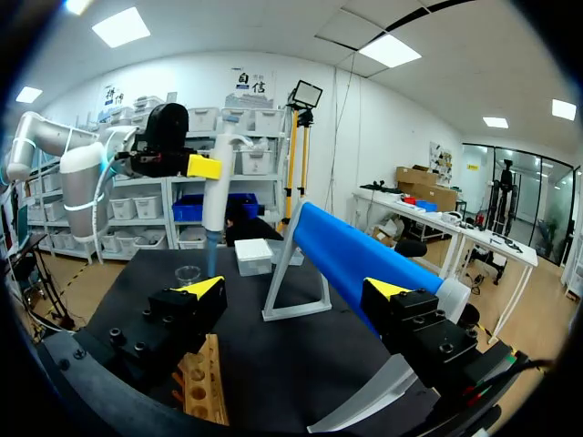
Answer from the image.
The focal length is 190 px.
Looking through the camera, point column 278, row 147 is about 2.1 m away.
The camera is separated from point column 272, row 282 by 0.4 m.
The distance of point column 353, row 52 from point column 322, row 223 is about 2.6 m.
